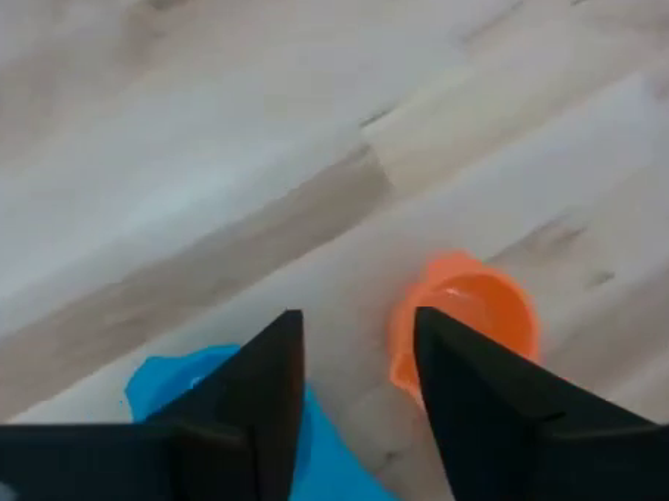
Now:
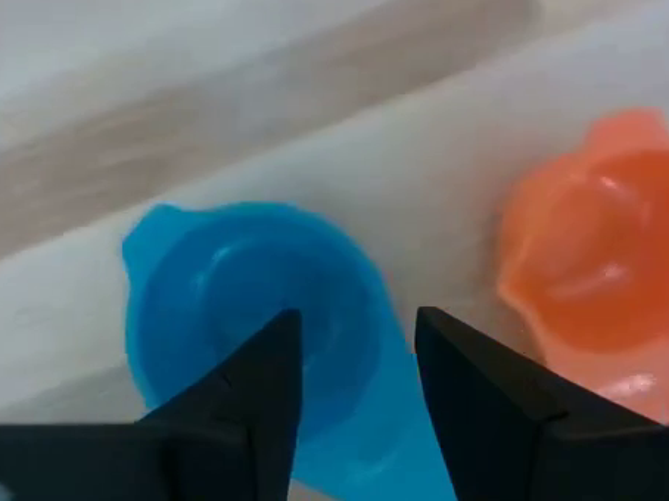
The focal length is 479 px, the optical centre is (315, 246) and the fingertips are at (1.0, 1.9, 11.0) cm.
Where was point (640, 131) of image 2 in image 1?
[456, 263]
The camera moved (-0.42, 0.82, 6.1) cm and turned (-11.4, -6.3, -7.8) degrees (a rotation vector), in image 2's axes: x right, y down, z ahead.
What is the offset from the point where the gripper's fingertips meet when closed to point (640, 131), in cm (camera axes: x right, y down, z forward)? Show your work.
Match in image 1: (456, 263)
Lens distortion: small
Without the rotation = (456, 263) rotated by (11.4, 6.3, 7.8) degrees = (520, 190)
Shift in x = 520 − 640 = -120 px
Pixels from centre = 520 − 315 = 205 px
Depth = (focal length × move right − pixels from centre × move ahead) / shift = (479 × (-0.42) − 205 × 6.1) / (-120) = (-201.18 − 1250.5) / (-120) = -1451.68 / (-120) = 12.1 cm
Right of the camera = (x − centre x) × depth / focal length = (640 − 315) × 12.1 / 479 = 8.2 cm
Down from the camera = (y − centre y) × depth / focal length = (131 − 246) × 12.1 / 479 = -2.9 cm
From the fingertips = (right, down, depth) − fingertips = (8.2, -2.9, 12.1) − (1.0, 1.9, 11.0) = (7.2, -4.8, 1.1) cm
If I closed now, would that point be between the fingertips? no
